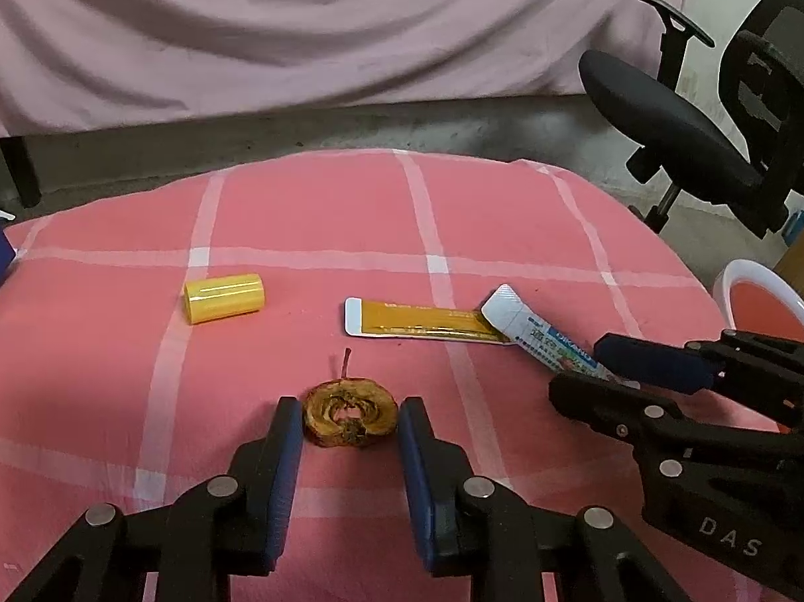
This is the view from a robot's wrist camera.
If the yellow cap at (225, 298) and the dried fruit slice at (351, 422) were packed into a tray keeping their left-to-right order from the photo, which end would the yellow cap at (225, 298) go in, left or right?
left
Seen from the camera, is the motion left or right when the hand shifts sideways from where the yellow cap at (225, 298) is to where the orange sachet at (421, 319) is?
right
If the white sachet at (540, 339) stays put and the dried fruit slice at (351, 422) is nudged sideways toward it, is the dried fruit slice at (351, 422) nudged left or right?
right
In an upside-down mirrored copy of this picture, flipped only top to bottom, which half holds the white sachet at (540, 339): right or left?
right
